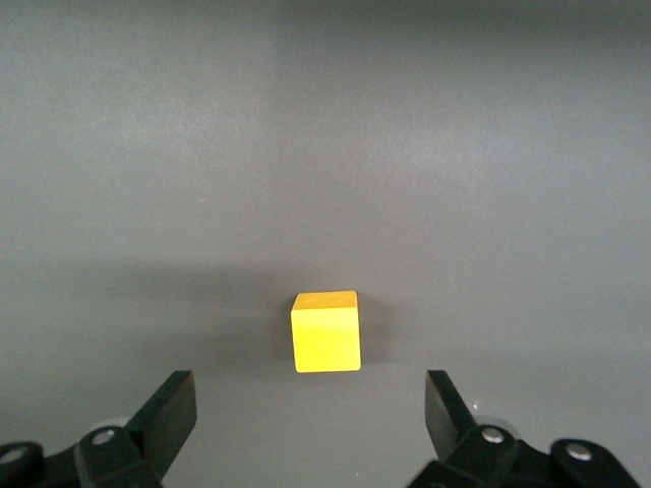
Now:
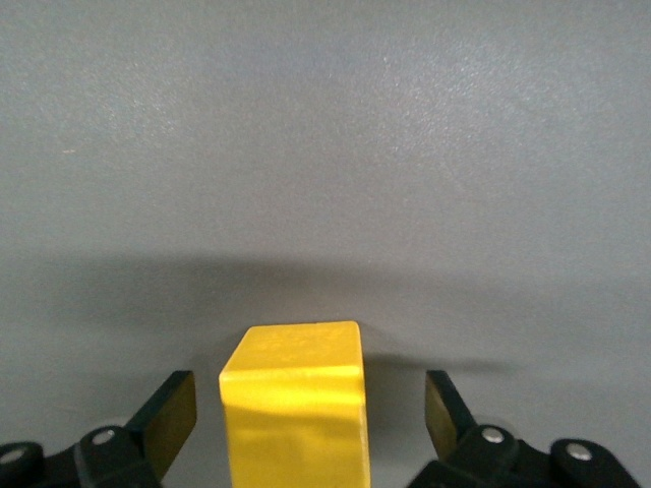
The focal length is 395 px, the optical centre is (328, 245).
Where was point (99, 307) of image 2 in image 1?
[216, 282]
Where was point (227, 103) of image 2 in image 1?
[288, 175]
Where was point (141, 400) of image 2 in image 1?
[237, 333]
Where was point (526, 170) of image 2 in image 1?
[445, 212]
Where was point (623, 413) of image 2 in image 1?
[499, 342]
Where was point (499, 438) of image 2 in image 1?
on the gripper
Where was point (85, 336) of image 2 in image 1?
[208, 297]
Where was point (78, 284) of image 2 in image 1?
[205, 269]
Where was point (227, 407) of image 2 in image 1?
[294, 325]
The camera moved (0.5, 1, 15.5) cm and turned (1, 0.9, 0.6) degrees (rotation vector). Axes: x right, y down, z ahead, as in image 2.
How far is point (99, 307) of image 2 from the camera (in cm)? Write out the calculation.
Match in image 1: (216, 282)
Lens distortion: small
Corrected for the turn = (216, 282) rotated by (-1, -0.9, -0.6) degrees = (209, 290)
Disparity in x = 209 - 99 = 110 px
Pixels from centre = 209 - 328 = -119 px
Depth = (focal length * move right - pixels from centre * move ahead) / disparity = (395 * 0.5 - (-119) * 15.5) / 110 = (197.5 - (-1844.5)) / 110 = 2042 / 110 = 18.6 cm
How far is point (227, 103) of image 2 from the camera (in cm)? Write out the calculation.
Match in image 1: (288, 175)
Lens distortion: small
Corrected for the turn = (288, 175) rotated by (-1, -0.9, -0.6) degrees = (281, 182)
Disparity in y = 182 - 103 = 79 px
Pixels from centre = 182 - 245 = -63 px
Depth = (focal length * move down - pixels from centre * move ahead) / disparity = (395 * 1 - (-63) * 15.5) / 79 = (395 - (-976.5)) / 79 = 1371.5 / 79 = 17.4 cm
